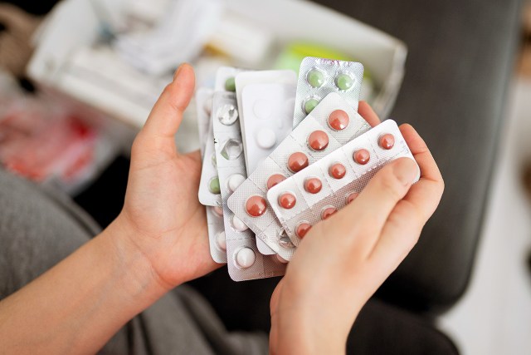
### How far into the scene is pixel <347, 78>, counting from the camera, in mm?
319 mm

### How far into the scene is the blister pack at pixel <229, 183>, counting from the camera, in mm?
320 mm

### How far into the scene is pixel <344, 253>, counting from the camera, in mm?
250 mm

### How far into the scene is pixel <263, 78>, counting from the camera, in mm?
339 mm

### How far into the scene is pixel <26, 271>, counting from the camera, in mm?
343 mm

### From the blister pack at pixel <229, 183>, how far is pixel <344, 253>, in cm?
9 cm

